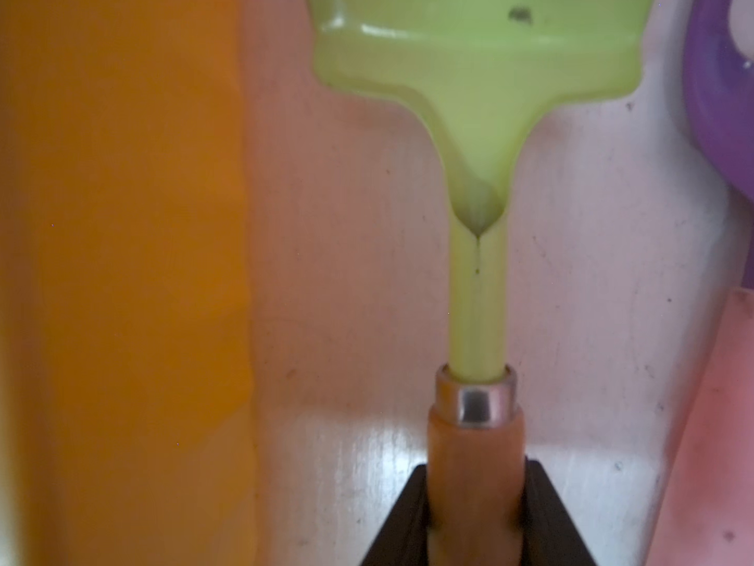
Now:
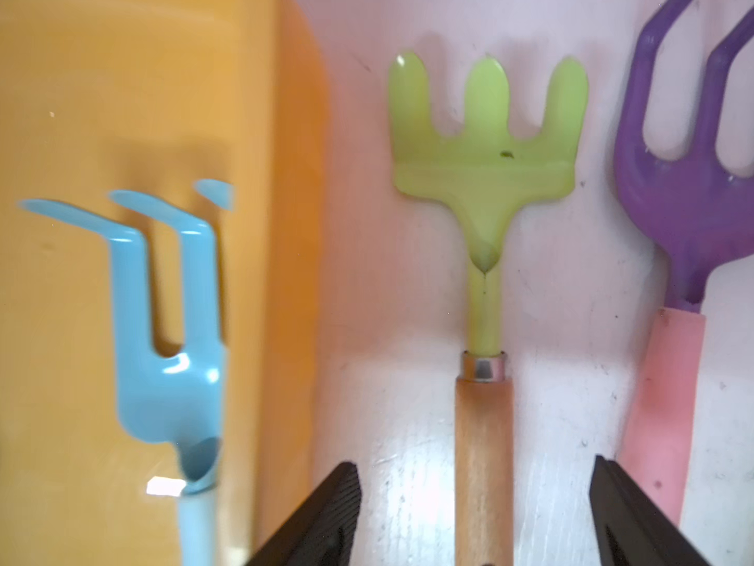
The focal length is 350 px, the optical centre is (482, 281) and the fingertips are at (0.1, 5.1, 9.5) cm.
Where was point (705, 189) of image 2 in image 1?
out of view
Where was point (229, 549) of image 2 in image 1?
out of view
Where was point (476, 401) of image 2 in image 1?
[461, 461]
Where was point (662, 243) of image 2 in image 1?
[748, 191]
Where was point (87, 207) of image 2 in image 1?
out of view
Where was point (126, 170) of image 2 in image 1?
out of view
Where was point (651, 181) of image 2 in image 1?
[737, 93]
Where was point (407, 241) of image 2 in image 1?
[372, 195]
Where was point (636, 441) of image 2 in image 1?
[697, 474]
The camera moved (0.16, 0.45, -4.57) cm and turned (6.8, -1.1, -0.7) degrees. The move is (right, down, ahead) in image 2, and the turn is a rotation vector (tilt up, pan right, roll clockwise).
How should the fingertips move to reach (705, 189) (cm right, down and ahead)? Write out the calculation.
In image 1: out of view, so can't triangulate
Depth: about 14.2 cm
Right of the camera: about 9.1 cm
Down from the camera: about -3.5 cm
From the fingertips = (right, down, depth) - fingertips = (9.1, -3.5, 14.2) - (0.1, 5.1, 9.5) = (9.0, -8.6, 4.7) cm
If I closed now, would that point be between the fingertips? no
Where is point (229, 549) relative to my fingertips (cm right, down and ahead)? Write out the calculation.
In image 1: out of view, so can't triangulate
Depth: about 8.0 cm
Right of the camera: about -5.7 cm
Down from the camera: about 5.7 cm
From the fingertips = (right, down, depth) - fingertips = (-5.7, 5.7, 8.0) - (0.1, 5.1, 9.5) = (-5.8, 0.6, -1.5) cm
If I closed now, would that point be between the fingertips? no
